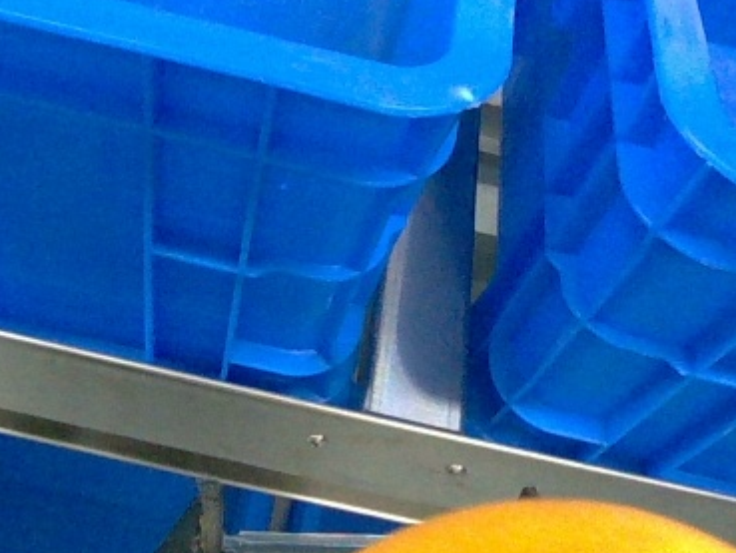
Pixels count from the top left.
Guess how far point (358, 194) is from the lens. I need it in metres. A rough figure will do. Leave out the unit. 0.21
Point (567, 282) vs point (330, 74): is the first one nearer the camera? Nope
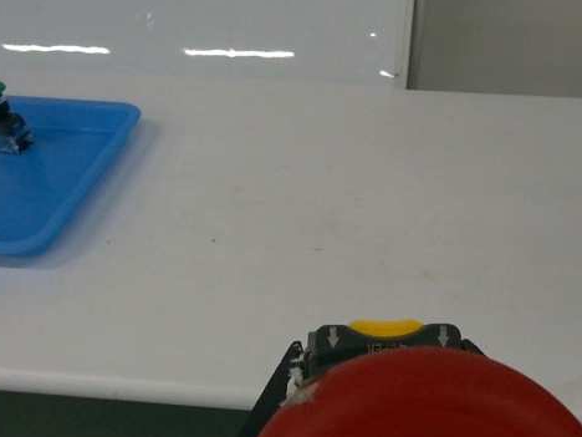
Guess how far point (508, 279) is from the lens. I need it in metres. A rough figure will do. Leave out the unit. 0.45
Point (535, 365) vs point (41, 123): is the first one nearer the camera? Yep
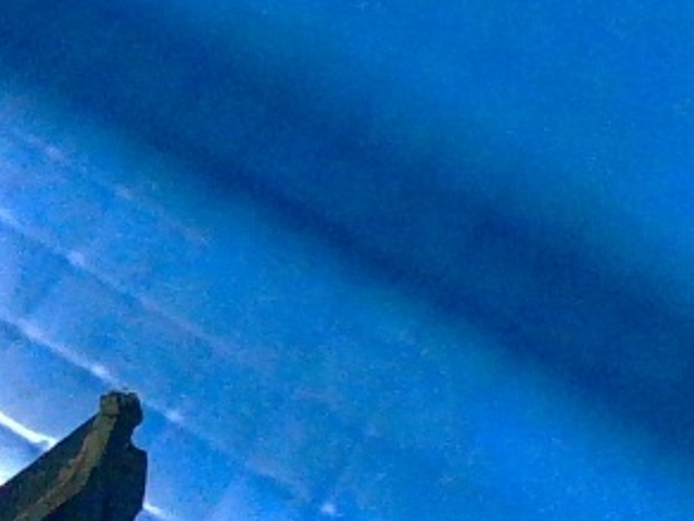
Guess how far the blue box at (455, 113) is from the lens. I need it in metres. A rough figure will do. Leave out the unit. 0.25
